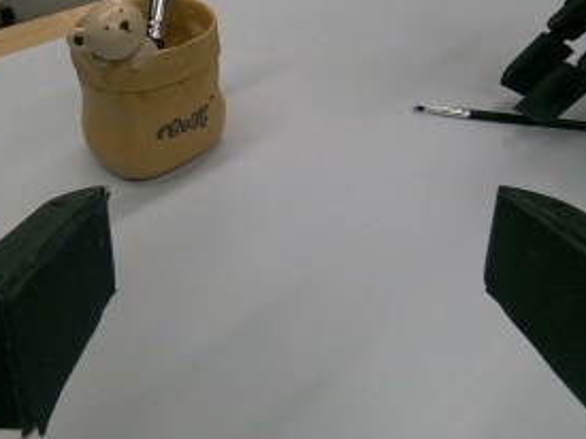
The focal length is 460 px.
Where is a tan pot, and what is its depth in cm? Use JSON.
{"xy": [152, 105], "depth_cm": 23.8}
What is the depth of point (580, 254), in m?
0.07
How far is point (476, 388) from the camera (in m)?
0.18
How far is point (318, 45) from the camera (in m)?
0.38
